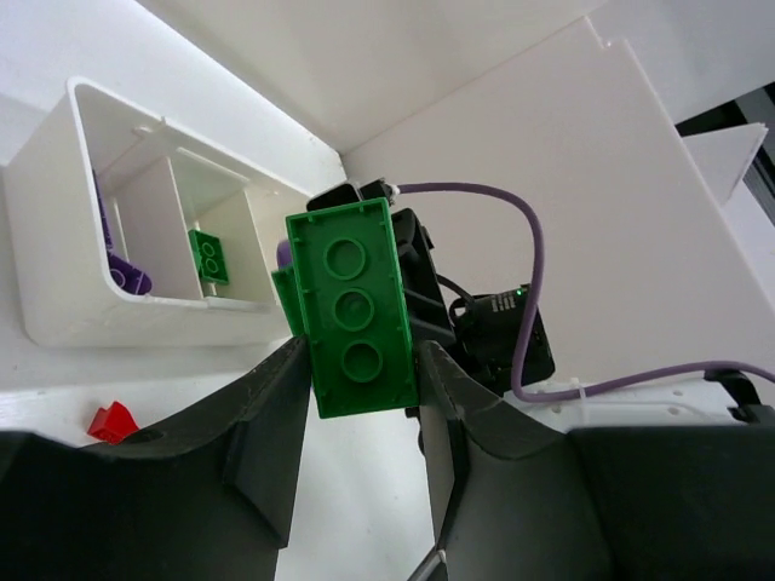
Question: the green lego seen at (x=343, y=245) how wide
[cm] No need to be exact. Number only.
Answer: 3

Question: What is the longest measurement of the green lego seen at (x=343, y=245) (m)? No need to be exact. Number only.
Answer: 0.06

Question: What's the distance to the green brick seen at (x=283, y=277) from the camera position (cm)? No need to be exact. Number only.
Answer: 20

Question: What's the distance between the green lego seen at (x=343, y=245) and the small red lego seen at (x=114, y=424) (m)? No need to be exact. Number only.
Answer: 0.23

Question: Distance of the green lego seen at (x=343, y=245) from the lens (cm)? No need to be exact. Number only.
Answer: 14

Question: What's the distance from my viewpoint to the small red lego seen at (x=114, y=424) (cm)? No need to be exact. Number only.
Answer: 29

